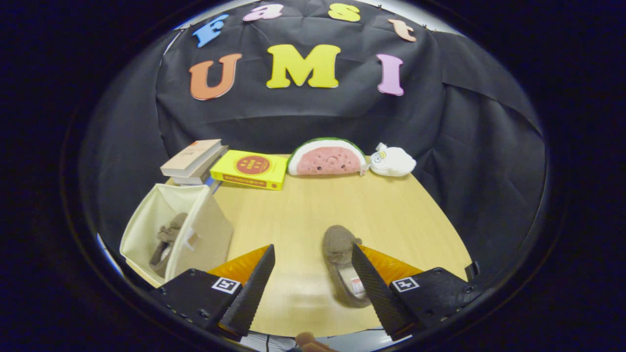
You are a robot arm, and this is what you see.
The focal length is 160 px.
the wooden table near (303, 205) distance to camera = 474 mm
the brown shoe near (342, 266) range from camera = 235 mm
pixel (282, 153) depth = 871 mm
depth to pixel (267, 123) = 754 mm
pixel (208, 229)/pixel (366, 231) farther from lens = pixel (366, 231)
